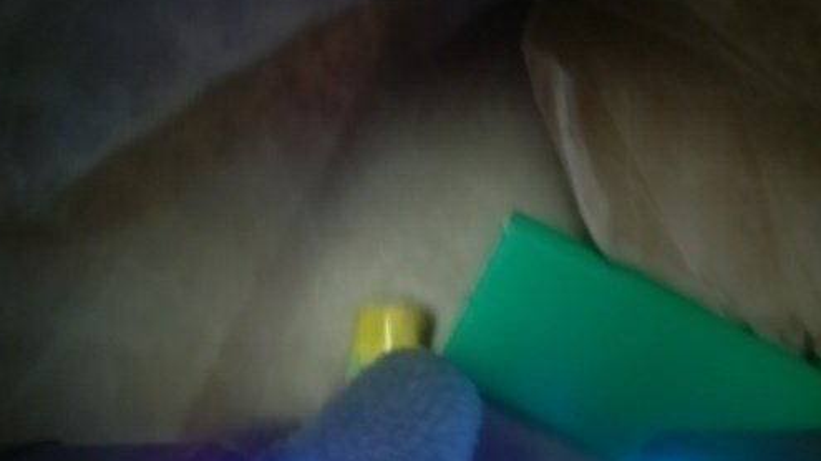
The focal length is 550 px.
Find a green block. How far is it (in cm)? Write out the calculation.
Pixel: (586, 347)
Opposite edges: (603, 457), (685, 297)
Size in pixels = sqrt((685 - 603)**2 + (457 - 297)**2) = 180 px
True size ~ 2.8 cm
Depth = focal length * true size / size in pixels = 550 * 2.8 / 180 = 8.6 cm
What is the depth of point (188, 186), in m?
0.087
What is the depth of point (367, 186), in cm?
10.3
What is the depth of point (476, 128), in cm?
10.6
